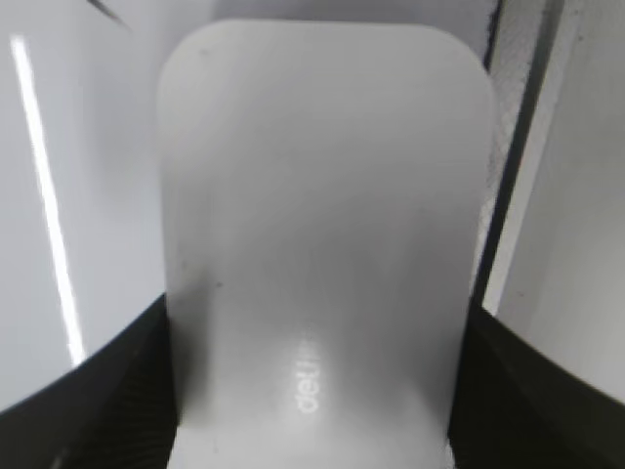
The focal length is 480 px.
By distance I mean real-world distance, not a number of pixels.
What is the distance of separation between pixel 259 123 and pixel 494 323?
0.061m

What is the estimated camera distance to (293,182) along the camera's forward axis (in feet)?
0.288

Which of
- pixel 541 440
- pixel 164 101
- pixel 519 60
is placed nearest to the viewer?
pixel 541 440

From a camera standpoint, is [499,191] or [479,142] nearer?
[479,142]

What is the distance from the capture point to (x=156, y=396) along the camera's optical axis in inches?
3.63

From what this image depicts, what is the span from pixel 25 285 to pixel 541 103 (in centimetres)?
15.6

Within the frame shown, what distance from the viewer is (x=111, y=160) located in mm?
133

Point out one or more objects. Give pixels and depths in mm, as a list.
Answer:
- eraser (322,224): 89 mm

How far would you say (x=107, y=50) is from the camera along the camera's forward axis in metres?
0.121

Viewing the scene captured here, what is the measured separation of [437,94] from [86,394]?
75 mm

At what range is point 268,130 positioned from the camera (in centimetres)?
8.6

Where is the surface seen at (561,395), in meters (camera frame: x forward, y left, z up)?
(0.073, -0.037, -0.027)

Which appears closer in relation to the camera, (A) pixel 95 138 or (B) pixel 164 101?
(B) pixel 164 101

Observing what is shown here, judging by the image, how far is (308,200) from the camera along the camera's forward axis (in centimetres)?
8.8

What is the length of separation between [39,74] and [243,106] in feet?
0.239

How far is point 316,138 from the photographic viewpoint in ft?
0.282

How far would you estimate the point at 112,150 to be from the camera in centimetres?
13.2

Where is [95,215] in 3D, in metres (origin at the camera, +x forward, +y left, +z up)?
(0.140, 0.064, 0.000)
